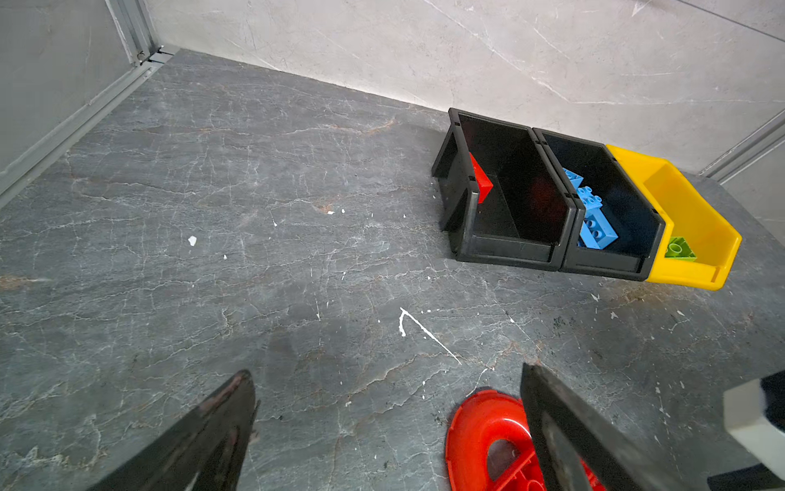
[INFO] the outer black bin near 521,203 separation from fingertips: 12.8 inches
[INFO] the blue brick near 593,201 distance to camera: 13.3 inches
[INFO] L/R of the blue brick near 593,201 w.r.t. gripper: right
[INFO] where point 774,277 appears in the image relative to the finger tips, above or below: above
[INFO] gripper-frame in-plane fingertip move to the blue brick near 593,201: 9.9 inches to the right; 1.3 inches down
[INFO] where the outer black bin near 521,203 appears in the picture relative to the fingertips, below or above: above
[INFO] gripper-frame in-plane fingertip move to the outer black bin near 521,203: 6.8 inches to the right; 1.6 inches down
